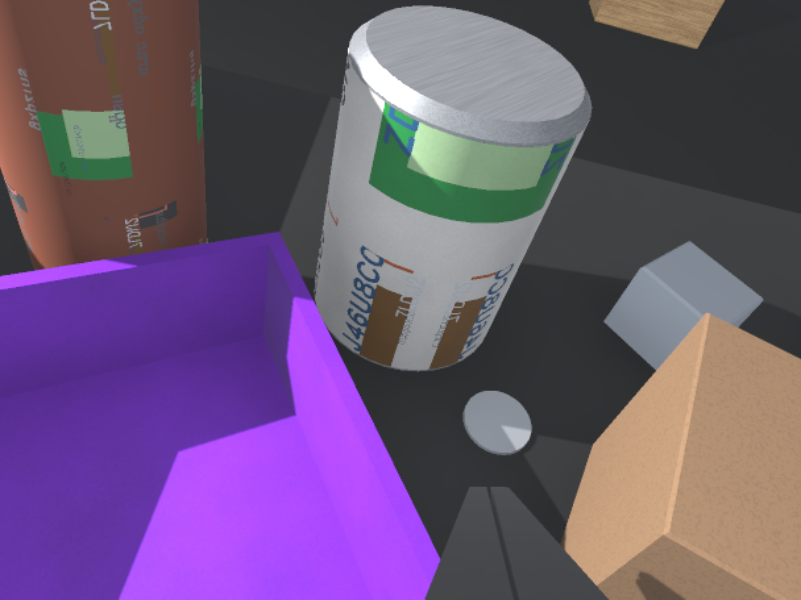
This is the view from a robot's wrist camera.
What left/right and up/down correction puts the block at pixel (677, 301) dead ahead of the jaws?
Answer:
right 3.4 inches, up 0.7 inches
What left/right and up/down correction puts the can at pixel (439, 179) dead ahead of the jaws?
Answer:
left 0.4 inches, up 2.4 inches
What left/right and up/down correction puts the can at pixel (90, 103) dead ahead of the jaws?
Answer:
left 3.5 inches, up 3.1 inches
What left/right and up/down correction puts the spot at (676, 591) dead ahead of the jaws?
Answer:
right 1.7 inches, down 1.1 inches
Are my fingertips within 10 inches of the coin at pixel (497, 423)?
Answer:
yes
